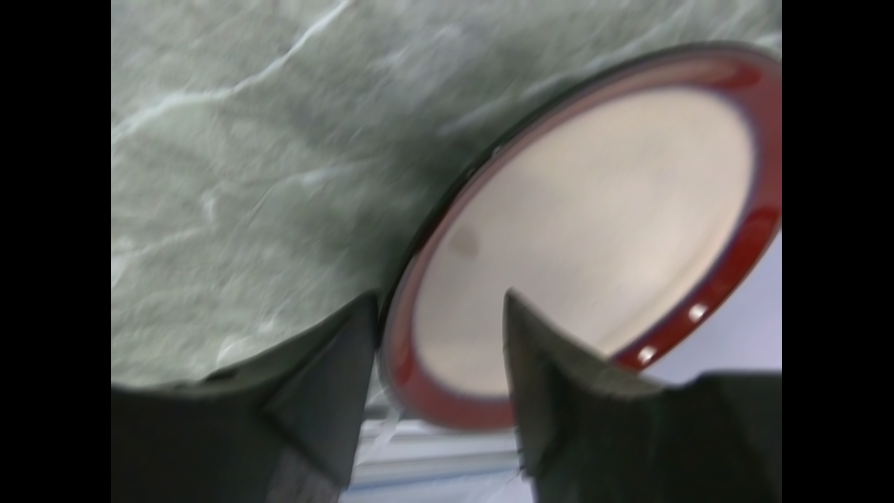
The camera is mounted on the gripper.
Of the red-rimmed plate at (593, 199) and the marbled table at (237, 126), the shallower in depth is the marbled table.
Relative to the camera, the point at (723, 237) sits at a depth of twenty centimetres.
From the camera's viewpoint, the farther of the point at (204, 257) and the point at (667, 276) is the point at (667, 276).
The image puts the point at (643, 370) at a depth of twenty-five centimetres.
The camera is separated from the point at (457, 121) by thirteen centimetres.
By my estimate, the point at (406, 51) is eleven centimetres from the camera.
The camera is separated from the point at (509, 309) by thirteen centimetres.
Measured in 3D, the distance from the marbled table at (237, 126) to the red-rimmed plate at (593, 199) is twelve centimetres.
